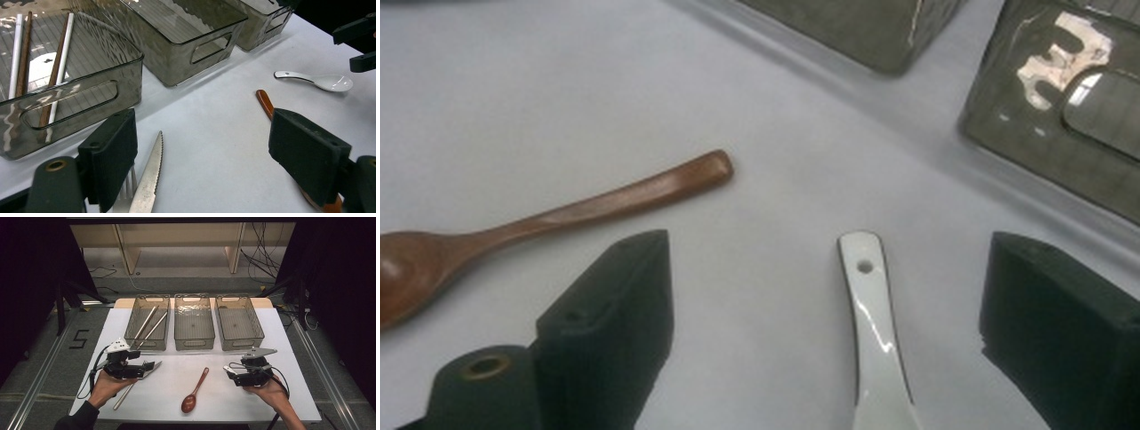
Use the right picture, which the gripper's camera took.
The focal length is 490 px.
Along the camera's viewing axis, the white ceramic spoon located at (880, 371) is 161mm out.
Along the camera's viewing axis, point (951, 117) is 222mm out.
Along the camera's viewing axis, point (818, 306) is 184mm out.
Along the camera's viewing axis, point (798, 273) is 191mm out.
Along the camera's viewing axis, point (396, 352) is 189mm out.
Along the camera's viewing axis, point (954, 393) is 165mm out.
